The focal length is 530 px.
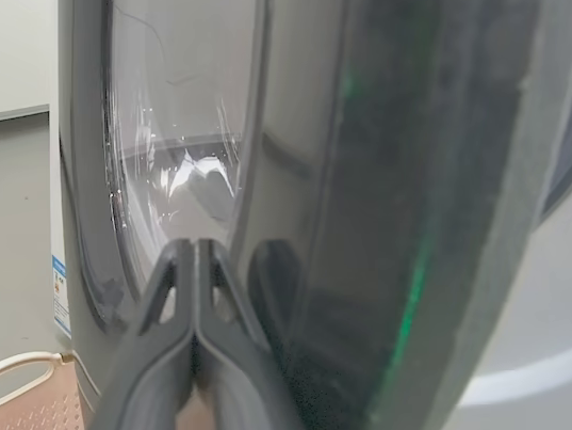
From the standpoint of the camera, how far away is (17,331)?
62.9cm

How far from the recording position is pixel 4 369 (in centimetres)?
40.3

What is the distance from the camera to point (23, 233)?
0.809 metres

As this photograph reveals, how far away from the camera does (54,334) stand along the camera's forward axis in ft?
2.112

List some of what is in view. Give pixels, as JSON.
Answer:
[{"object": "washing machine door", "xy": [397, 145]}]

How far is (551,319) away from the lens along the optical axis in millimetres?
289
